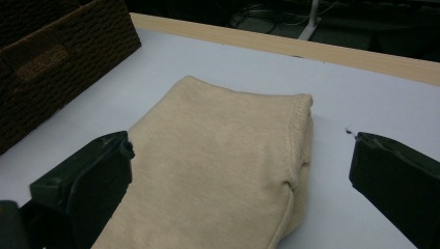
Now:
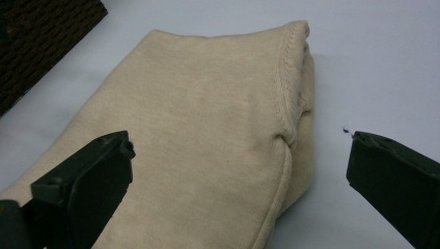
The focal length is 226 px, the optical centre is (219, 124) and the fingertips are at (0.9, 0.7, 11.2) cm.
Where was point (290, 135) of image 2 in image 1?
[294, 182]
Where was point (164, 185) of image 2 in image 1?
[194, 207]
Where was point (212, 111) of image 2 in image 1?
[235, 154]
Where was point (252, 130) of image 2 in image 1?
[266, 174]
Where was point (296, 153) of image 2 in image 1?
[296, 195]
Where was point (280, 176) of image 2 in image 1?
[284, 212]
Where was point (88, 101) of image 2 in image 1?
[134, 129]
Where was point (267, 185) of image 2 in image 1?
[274, 216]
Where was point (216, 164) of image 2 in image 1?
[236, 196]
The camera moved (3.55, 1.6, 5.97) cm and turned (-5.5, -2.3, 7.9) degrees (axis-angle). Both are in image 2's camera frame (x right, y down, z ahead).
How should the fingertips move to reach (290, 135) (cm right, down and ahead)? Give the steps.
Same point in image 1: (294, 182)
Lens distortion: small
With the camera's turn undone = (294, 182) rotated by (5.5, 2.3, -7.9) degrees = (309, 149)
Disparity in x = 309 − 290 = 19 px
Pixels from centre = 309 − 219 = 90 px
Depth = (focal length × move right − pixels from centre × move ahead) / disparity = (226 × 3.55 − 90 × 5.97) / 19 = (802.3 − 537.3) / 19 = 265 / 19 = 13.9 cm
Right of the camera = (x − centre x) × depth / focal length = (290 − 219) × 13.9 / 226 = 4.4 cm
Down from the camera = (y − centre y) × depth / focal length = (135 − 124) × 13.9 / 226 = 0.7 cm
From the fingertips = (right, down, depth) − fingertips = (4.4, 0.7, 13.9) − (0.9, 0.7, 11.2) = (3.5, 0.0, 2.7) cm
Between the fingers? no
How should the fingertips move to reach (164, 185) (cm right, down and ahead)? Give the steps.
Same point in image 1: (194, 207)
Lens distortion: small
With the camera's turn undone = (194, 207) rotated by (5.5, 2.3, -7.9) degrees = (214, 185)
Disparity in x = 214 − 164 = 50 px
Pixels from centre = 214 − 219 = -5 px
Depth = (focal length × move right − pixels from centre × move ahead) / disparity = (226 × 3.55 − (-5) × 5.97) / 50 = (802.3 − (-29.85)) / 50 = 832.15 / 50 = 16.6 cm
Right of the camera = (x − centre x) × depth / focal length = (164 − 219) × 16.6 / 226 = -4.0 cm
Down from the camera = (y − centre y) × depth / focal length = (185 − 124) × 16.6 / 226 = 4.5 cm
From the fingertips = (right, down, depth) − fingertips = (-4.0, 4.5, 16.6) − (0.9, 0.7, 11.2) = (-4.9, 3.8, 5.4) cm
Between the fingers? no
